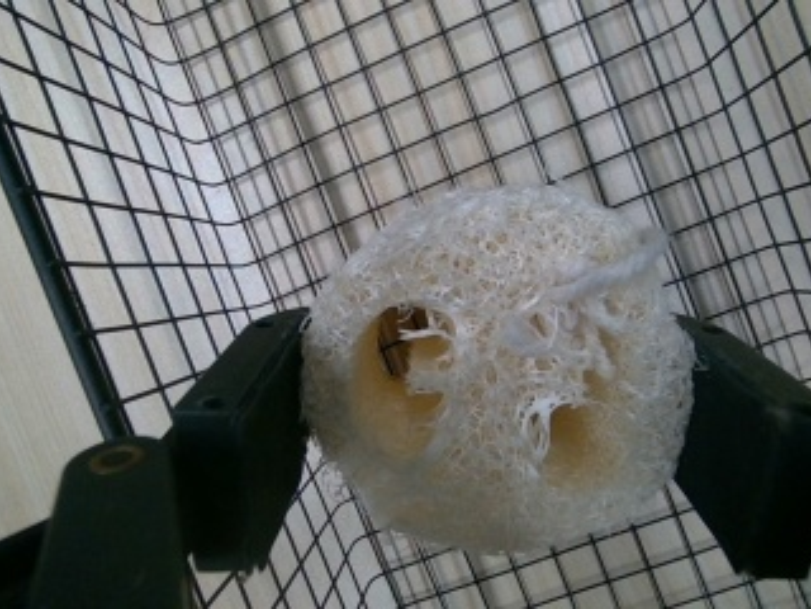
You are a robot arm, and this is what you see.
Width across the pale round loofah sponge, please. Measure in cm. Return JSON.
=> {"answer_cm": 5.5}
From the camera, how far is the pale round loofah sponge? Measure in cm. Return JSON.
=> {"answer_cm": 7.0}
